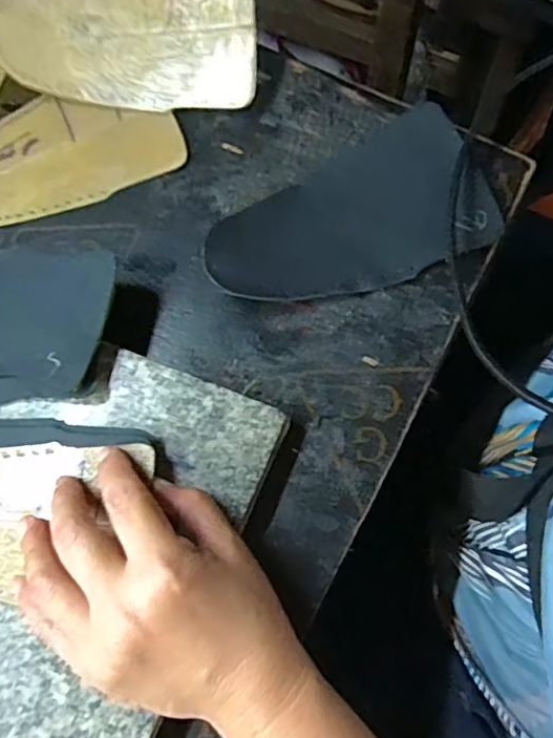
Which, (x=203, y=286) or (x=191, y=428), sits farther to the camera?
(x=203, y=286)

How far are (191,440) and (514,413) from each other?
0.217m

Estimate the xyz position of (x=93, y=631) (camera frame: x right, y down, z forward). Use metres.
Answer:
(-0.076, 0.111, 0.249)

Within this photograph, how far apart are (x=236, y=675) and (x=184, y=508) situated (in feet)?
0.257

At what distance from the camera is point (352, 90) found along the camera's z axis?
1.289 feet

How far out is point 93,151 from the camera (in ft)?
1.294

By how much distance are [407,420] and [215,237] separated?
148 mm

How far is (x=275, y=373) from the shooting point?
34.5 centimetres

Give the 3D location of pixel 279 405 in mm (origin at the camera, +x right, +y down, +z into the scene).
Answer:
(2, 22, 340)

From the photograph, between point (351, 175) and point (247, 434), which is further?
point (351, 175)

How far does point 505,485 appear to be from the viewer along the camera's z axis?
0.345 meters

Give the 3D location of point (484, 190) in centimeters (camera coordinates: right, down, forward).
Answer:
(12.1, -10.2, 35.6)

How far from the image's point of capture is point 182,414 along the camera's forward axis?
0.323 metres

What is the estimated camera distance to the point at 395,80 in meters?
0.791

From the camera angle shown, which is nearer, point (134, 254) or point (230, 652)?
point (230, 652)

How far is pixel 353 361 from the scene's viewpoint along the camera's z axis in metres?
0.342

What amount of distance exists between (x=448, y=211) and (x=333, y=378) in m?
0.118

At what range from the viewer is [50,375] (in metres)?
0.323

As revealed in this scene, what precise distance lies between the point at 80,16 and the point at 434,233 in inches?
9.94

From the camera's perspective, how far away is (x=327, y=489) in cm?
32.3

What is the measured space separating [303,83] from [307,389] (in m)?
0.200

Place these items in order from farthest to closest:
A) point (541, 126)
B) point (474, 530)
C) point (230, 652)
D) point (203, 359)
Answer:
point (541, 126) → point (474, 530) → point (203, 359) → point (230, 652)

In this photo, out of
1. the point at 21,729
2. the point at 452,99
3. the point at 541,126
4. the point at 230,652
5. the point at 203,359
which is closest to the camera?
the point at 230,652
